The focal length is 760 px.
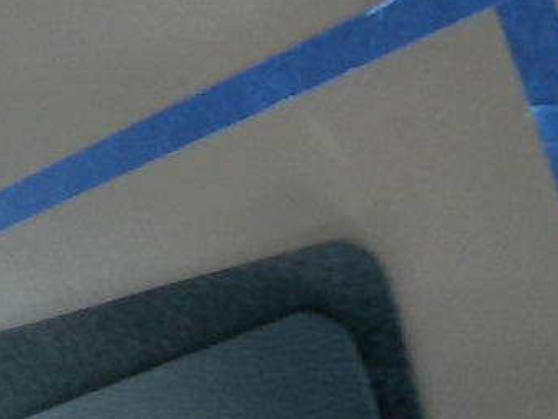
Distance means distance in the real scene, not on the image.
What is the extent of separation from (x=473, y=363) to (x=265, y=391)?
48 mm

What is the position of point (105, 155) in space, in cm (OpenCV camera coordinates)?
(-4.3, -1.4, 19.0)

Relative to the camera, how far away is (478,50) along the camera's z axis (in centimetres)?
14.7

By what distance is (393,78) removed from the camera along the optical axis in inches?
6.11

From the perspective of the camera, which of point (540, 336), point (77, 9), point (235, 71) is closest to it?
point (540, 336)

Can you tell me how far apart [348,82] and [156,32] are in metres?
0.05

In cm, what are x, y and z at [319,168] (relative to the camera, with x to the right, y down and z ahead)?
(0.9, -0.9, 16.4)

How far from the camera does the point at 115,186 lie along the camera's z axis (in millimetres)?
189

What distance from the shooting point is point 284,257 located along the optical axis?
0.17 metres

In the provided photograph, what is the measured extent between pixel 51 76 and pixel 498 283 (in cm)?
12.3

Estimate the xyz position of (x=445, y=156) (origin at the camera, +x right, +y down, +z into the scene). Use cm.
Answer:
(3.3, -1.0, 15.1)

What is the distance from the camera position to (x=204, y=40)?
0.17 meters

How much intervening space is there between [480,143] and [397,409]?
58mm

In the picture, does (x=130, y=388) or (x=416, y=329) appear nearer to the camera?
(x=416, y=329)

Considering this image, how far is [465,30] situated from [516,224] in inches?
1.53

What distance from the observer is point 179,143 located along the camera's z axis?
0.18 m

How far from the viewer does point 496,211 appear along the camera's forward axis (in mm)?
147

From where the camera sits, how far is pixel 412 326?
0.513 ft

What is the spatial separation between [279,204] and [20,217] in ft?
0.26

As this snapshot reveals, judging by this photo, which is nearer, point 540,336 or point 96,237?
point 540,336

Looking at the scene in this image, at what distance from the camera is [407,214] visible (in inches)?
6.12

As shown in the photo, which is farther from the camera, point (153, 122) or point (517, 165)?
point (153, 122)

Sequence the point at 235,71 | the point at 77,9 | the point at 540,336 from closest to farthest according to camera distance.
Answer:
the point at 540,336
the point at 235,71
the point at 77,9
